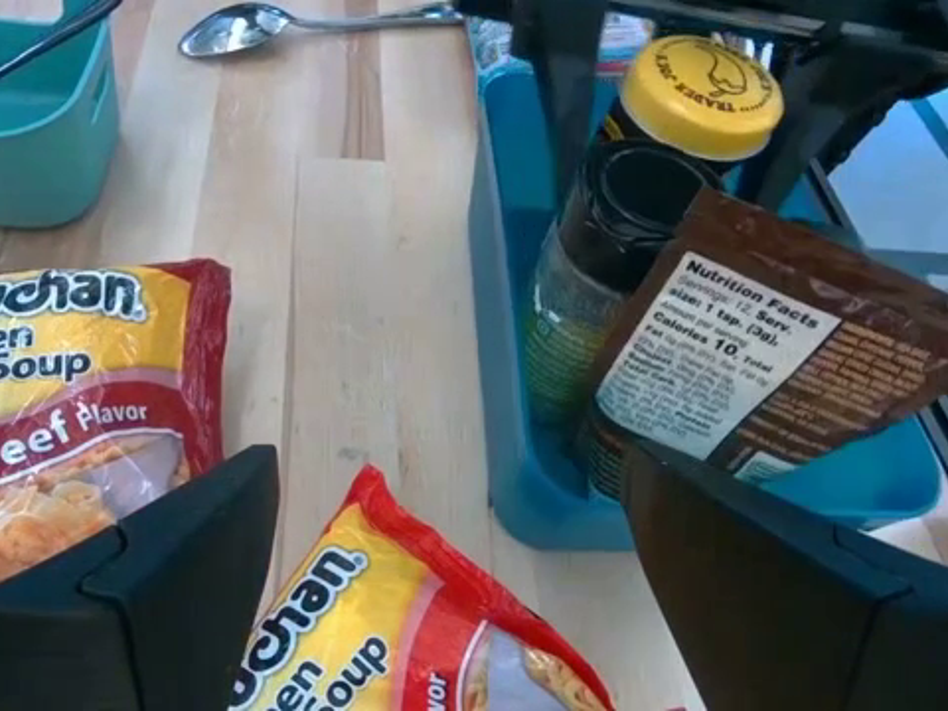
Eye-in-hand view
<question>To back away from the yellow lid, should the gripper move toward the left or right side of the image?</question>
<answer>left</answer>
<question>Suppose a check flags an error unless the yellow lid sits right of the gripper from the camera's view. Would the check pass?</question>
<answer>yes</answer>
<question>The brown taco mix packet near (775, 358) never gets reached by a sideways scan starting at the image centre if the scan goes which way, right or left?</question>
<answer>left</answer>
